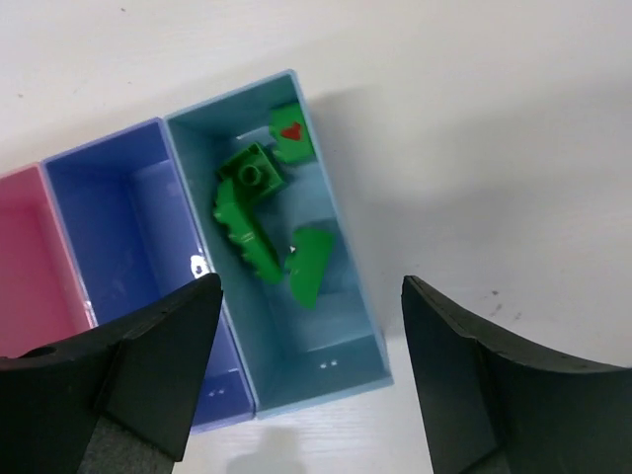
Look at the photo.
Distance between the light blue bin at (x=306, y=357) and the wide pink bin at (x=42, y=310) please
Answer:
It comes to 7.3 inches.
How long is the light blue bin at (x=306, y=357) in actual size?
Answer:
Around 6.5 inches, longest side.
